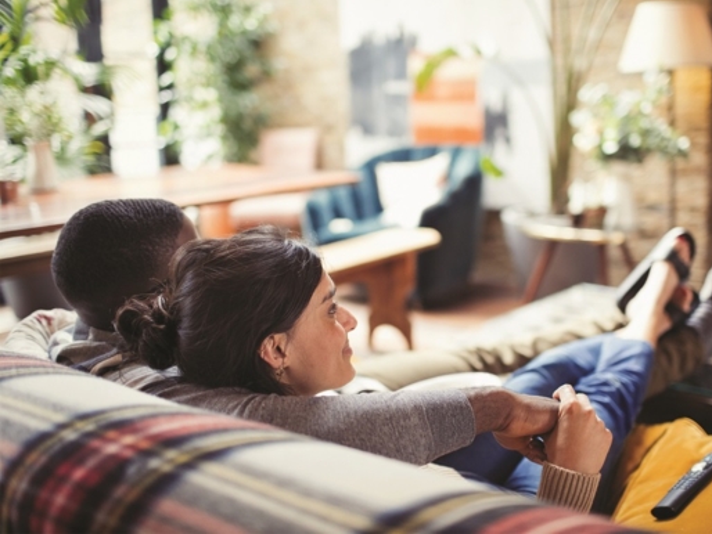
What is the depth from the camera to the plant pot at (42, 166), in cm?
368.8
